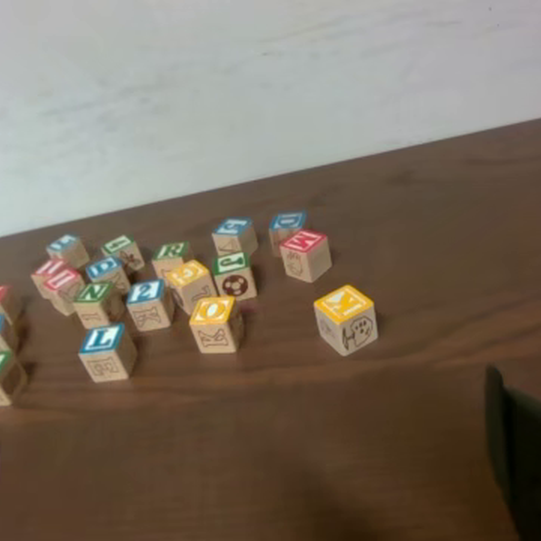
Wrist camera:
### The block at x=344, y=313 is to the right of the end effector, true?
Yep

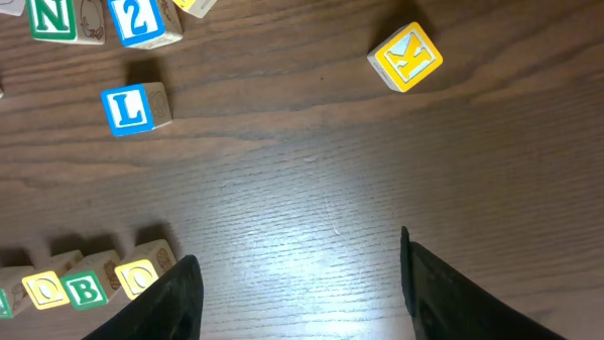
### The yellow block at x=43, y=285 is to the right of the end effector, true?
Nope

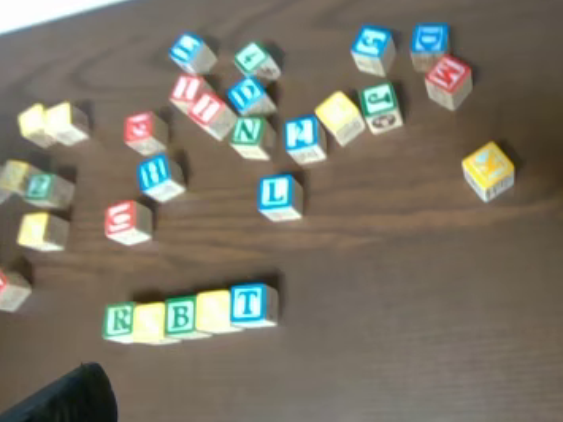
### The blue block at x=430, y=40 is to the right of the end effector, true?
Yep

